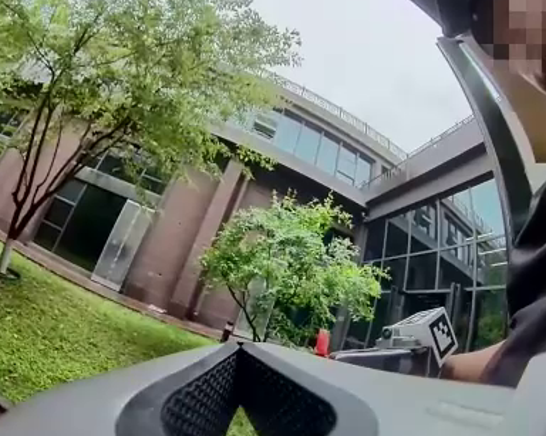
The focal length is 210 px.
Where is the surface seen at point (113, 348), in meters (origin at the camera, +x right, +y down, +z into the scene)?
(-1.603, 1.322, 1.554)

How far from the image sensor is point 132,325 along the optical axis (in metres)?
2.398

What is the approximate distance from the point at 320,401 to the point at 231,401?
52 mm

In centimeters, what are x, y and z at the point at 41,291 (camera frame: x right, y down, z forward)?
(-304.9, 90.7, 175.1)

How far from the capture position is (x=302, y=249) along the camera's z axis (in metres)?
3.313

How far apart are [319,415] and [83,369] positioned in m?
2.043

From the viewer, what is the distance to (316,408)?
5.6cm

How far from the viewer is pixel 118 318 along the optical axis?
7.877 feet

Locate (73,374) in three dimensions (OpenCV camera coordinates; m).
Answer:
(-1.412, 1.112, 0.881)

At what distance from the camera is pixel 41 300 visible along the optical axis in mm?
1563

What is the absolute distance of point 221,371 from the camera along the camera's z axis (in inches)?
3.08

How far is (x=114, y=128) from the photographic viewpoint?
2603mm

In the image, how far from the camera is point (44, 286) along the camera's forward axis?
1.951 meters

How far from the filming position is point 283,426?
0.064 metres
